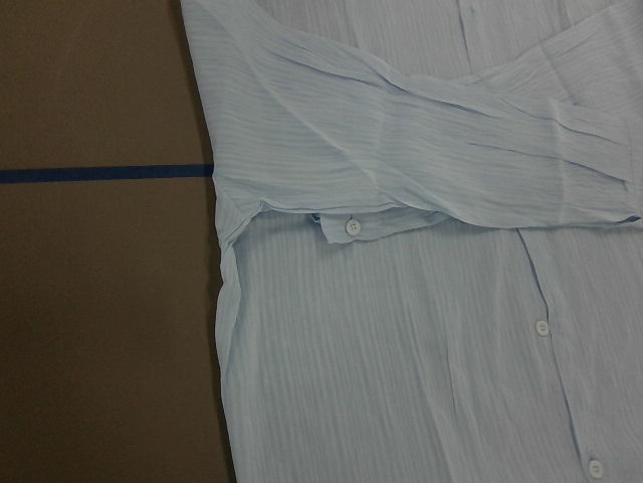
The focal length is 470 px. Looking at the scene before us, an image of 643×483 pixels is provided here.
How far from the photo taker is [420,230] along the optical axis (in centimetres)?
37.5

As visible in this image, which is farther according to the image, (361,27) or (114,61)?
(361,27)

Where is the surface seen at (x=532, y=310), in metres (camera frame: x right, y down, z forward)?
(0.172, 0.054, 0.381)

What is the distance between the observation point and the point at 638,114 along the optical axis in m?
0.464

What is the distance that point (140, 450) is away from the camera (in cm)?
29.0

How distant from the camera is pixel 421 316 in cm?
35.6

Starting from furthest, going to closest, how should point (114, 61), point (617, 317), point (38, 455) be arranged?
point (617, 317) → point (114, 61) → point (38, 455)

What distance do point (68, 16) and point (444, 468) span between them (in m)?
0.433

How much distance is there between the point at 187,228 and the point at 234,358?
97 mm

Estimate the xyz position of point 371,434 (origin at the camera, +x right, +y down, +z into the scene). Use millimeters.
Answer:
(34, 132, 324)

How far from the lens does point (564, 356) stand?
0.377 meters

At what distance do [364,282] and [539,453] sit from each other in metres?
0.184

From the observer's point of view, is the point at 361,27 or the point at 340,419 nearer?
the point at 340,419

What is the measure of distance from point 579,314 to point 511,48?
0.839 ft

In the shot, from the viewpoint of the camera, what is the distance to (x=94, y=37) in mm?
352

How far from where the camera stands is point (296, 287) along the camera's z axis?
13.35 inches

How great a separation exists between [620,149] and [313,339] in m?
0.350

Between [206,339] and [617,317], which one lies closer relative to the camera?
[206,339]

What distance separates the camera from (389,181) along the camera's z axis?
0.368m

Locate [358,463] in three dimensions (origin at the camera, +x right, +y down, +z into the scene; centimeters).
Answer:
(2.5, 14.9, 31.7)

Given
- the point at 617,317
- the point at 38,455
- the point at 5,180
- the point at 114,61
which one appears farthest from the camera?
the point at 617,317

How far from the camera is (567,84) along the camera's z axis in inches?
17.90

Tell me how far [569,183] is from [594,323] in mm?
125
